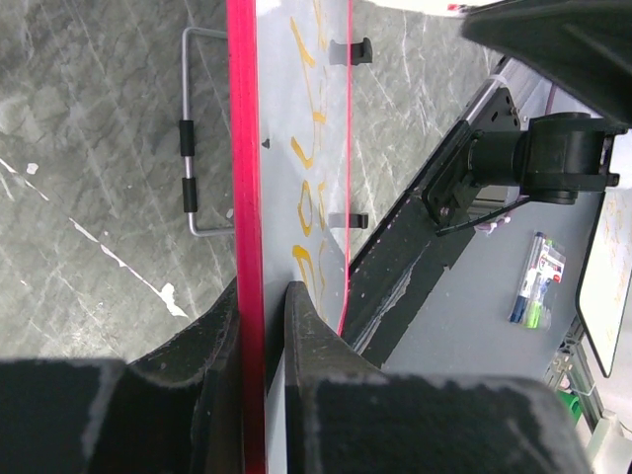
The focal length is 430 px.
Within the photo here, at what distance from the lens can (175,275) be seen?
323 mm

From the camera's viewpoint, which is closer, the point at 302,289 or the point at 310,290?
the point at 302,289

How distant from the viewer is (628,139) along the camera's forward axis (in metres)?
0.398

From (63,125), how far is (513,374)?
70.0 centimetres

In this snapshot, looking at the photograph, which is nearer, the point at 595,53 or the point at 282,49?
the point at 282,49

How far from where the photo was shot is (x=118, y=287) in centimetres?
29.7

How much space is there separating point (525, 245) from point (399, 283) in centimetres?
27.8

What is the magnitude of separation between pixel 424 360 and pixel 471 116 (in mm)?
303

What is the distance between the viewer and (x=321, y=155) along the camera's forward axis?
20.1cm

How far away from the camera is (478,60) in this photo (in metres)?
0.525

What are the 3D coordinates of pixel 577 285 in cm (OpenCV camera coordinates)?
(45.1, 8.5, 76.4)

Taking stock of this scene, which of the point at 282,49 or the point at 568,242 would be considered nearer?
the point at 282,49

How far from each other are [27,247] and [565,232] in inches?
29.77

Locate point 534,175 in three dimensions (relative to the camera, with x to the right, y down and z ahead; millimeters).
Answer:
(217, -62, 438)

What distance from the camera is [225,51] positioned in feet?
1.059

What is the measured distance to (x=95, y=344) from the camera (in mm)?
293

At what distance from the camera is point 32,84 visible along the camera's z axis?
24.8 cm

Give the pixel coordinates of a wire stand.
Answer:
(188, 148)
